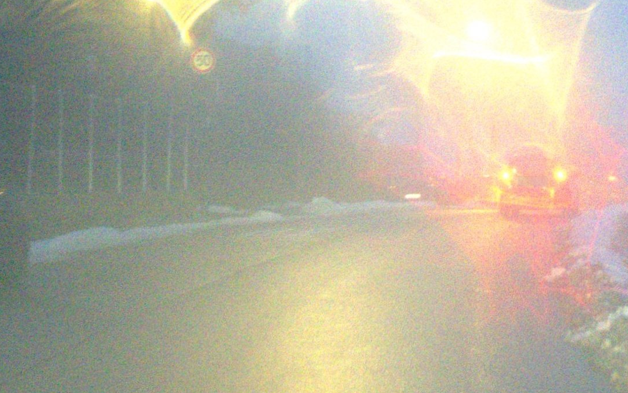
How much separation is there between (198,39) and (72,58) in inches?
136

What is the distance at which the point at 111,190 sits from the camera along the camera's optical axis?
37565 millimetres

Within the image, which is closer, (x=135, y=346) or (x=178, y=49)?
(x=135, y=346)

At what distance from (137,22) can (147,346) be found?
93.9 feet

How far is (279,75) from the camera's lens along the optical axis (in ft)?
147

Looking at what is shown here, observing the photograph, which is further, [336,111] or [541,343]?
[336,111]

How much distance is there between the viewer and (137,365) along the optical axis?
13.2m

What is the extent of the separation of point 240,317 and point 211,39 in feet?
93.3

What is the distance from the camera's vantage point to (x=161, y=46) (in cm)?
4582

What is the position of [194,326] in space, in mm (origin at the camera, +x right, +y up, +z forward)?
(-964, -1040, 16066)

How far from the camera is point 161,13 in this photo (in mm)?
42257

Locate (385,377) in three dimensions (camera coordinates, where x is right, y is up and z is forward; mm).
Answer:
(448, -1123, 12499)

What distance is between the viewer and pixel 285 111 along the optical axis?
65.4 meters

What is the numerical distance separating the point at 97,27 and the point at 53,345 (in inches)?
1160

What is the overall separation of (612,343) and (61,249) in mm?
14966

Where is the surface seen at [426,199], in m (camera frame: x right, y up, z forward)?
(3.87, -0.08, 68.68)

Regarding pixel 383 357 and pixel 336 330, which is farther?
pixel 336 330

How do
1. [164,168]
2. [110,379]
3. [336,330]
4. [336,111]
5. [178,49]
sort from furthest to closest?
[336,111] → [178,49] → [164,168] → [336,330] → [110,379]

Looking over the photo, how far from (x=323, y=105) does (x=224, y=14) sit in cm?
2002

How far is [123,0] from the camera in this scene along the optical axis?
4222cm

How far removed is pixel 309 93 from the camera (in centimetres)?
6483

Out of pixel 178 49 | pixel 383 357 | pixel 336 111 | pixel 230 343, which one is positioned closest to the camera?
pixel 383 357

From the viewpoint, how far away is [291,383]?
470 inches
